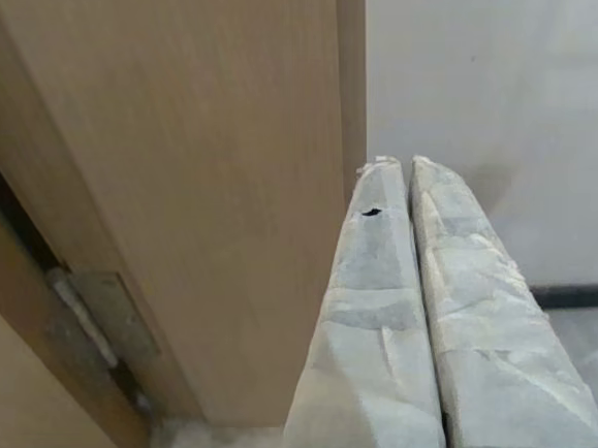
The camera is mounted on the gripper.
Q: Which of point (353,1) or point (95,313) is the shorter distance from the camera? Use a full sentence.
A: Of point (353,1) and point (95,313), the lower depth value goes to point (353,1).
Q: Estimate the camera's range to point (189,173). Use a full sentence.
A: From the viewpoint of this photo, point (189,173) is 45.3cm away.
Q: Which is the closer of the two, point (539,108) or point (142,389)? Use a full sentence.
A: Point (539,108) and point (142,389) differ in depth, and the closer of them is point (539,108).
Q: distance from camera to point (200,338)? Use a full sentence.
A: Along the camera's viewing axis, point (200,338) is 64.0cm out.
Q: Looking at this photo, what's the depth of point (151,285)? Use a full sentence.
A: Point (151,285) has a depth from the camera of 56.7cm.
Q: how far point (151,285) from point (95,313)
Use a full sentence.
A: Taking depth into account, point (151,285) and point (95,313) are 8.9cm apart.
Q: Work out how far point (353,1) is from point (142,389). Use a full sentence.
A: The distance from point (353,1) to point (142,389) is 55.2cm.
